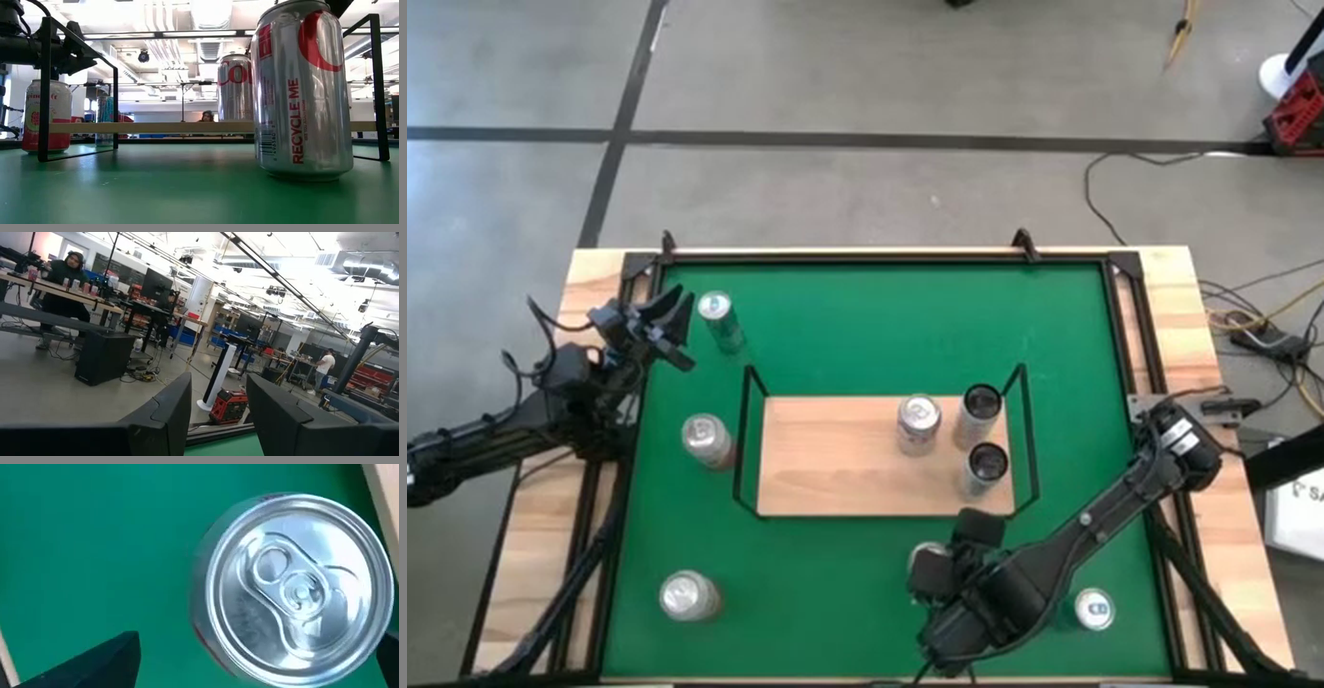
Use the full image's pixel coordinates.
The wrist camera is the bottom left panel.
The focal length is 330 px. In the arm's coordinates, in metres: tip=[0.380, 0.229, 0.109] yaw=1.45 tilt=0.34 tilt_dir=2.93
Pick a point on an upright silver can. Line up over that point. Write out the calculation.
Upright silver can: at (292, 591)
Spot straight below the gripper: (266, 647)
Offset right in the picture ≈ 0.009 m
Offset up in the picture ≈ 0.019 m
Picture right, in the arm's axes = (cos(yaw), sin(yaw)) = (cos(1.45), sin(1.45)) = (0.121, 0.993)
Picture up, in the arm's axes = (-sin(yaw), cos(yaw)) = (-0.993, 0.121)
Move = offset right × picture right + offset up × picture up = 0.009 × (0.121, 0.993) + 0.019 × (-0.993, 0.121) = (-0.018, 0.011) m
Target = tip + move = (0.380, 0.229) + (-0.018, 0.011) = (0.362, 0.240) m
Distance to move = √((-0.018)² + 0.011²) = 0.021 m
Lined up before moving (within 0.02 m)? 0.021 ≥ 0.02, so no
